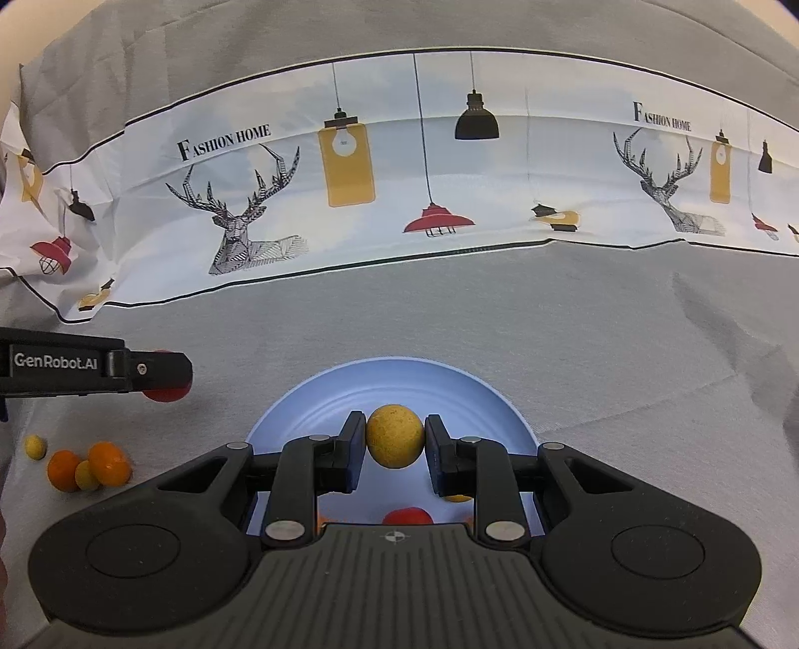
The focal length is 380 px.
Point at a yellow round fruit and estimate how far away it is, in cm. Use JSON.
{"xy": [395, 431], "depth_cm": 12.9}
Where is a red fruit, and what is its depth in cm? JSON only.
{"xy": [412, 514], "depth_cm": 19.6}
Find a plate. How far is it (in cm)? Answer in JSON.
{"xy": [317, 406], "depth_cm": 26.2}
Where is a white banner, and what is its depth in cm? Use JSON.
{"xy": [378, 159], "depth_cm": 43.6}
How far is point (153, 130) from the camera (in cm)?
36.2
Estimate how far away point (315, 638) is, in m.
0.035
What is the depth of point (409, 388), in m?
0.267
